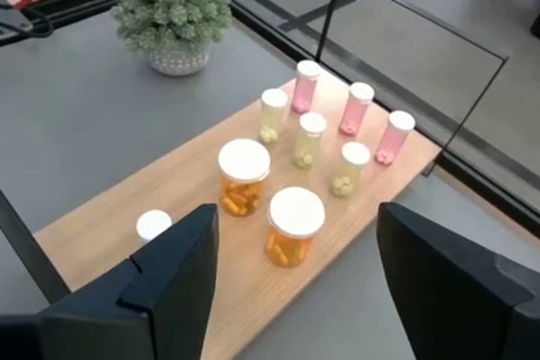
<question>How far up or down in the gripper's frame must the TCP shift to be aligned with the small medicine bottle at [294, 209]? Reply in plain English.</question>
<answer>In the gripper frame, the vertical correction needed to align with the small medicine bottle at [294, 209] is 10.2 centimeters down.</answer>
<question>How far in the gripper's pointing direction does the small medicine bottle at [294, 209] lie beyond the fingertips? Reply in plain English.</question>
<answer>Depth-wise, along the approach, the small medicine bottle at [294, 209] lies in front of the fingers by 20.7 centimeters.</answer>
